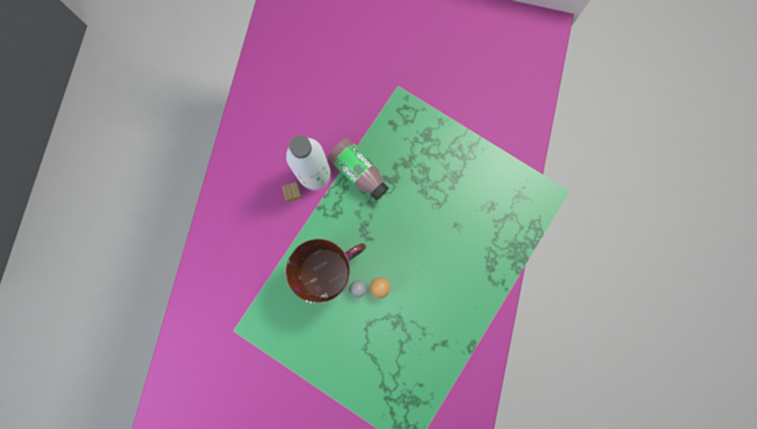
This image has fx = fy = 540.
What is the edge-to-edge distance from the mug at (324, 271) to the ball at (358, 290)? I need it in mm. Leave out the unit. 6
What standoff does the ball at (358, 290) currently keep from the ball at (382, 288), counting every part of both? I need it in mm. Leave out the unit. 5
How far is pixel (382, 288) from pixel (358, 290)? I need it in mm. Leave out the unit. 39
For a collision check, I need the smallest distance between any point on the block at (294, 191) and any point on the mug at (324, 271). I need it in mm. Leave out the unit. 88
